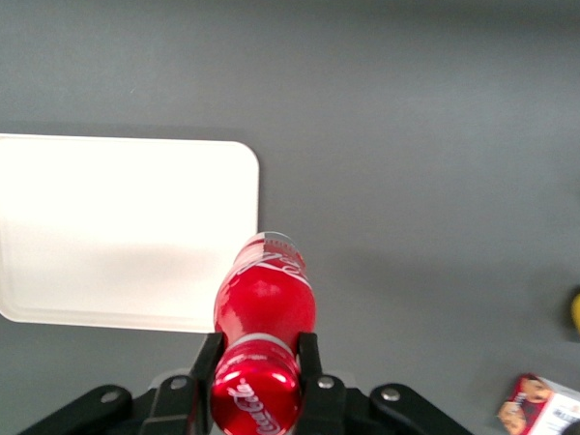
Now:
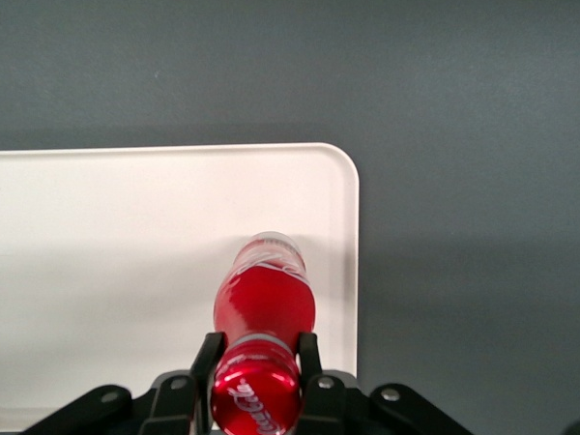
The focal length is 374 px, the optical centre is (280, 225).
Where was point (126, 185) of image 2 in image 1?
[108, 162]
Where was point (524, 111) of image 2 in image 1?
[372, 129]
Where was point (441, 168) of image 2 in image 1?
[316, 164]
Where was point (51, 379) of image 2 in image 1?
[53, 290]
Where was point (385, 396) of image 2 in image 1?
on the gripper
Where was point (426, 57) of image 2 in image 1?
[307, 90]
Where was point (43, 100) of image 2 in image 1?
[57, 103]
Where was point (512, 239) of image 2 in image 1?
[364, 215]
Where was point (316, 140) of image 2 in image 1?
[237, 140]
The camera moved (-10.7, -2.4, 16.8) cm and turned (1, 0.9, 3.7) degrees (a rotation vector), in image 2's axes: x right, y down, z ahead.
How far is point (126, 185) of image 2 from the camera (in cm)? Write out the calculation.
Same point in image 1: (108, 162)
Lens distortion: small
With the camera's turn undone = (108, 162) rotated by (-1, -0.9, -3.7) degrees = (98, 180)
Disparity in x = 98 − 126 = -28 px
Pixels from centre = 98 − 280 = -182 px
Depth = (focal length × move right − pixels from centre × move ahead) ÷ disparity = (374 × (-10.7) − (-182) × 16.8) ÷ (-28) = (-4001.8 − (-3057.6)) ÷ (-28) = -944.2 ÷ (-28) = 33.7 cm
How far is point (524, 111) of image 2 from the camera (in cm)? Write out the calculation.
Same point in image 1: (372, 129)
Lens distortion: small
With the camera's turn undone = (372, 129) rotated by (-1, -0.9, -3.7) degrees = (359, 131)
Disparity in x = 359 − 524 = -165 px
Pixels from centre = 359 − 280 = 79 px
Depth = (focal length × move right − pixels from centre × move ahead) ÷ disparity = (374 × (-10.7) − 79 × 16.8) ÷ (-165) = (-4001.8 − 1327.2) ÷ (-165) = -5329 ÷ (-165) = 32.3 cm
